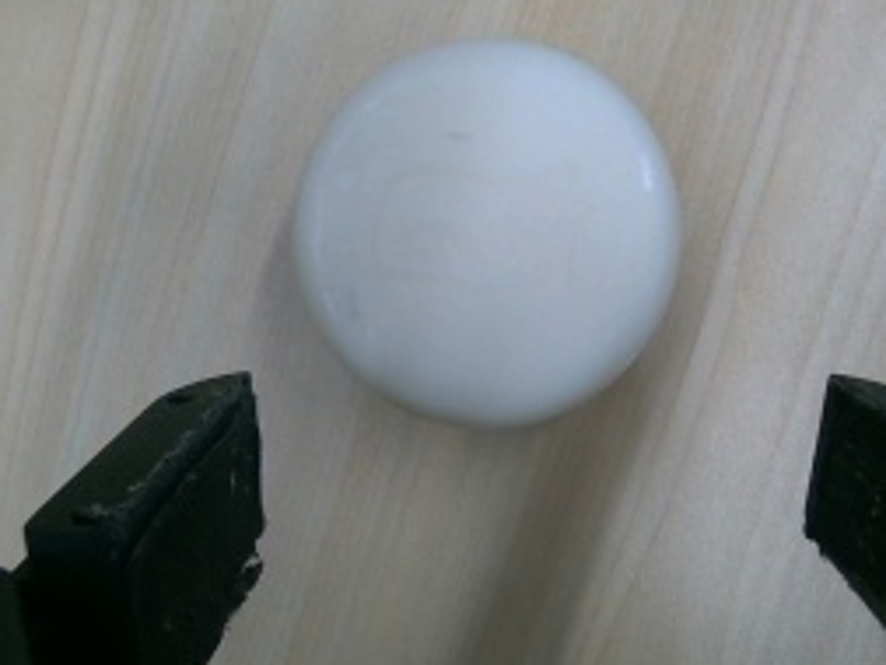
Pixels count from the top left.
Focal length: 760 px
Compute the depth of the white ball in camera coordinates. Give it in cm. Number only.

11.9

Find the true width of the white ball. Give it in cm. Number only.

6.1

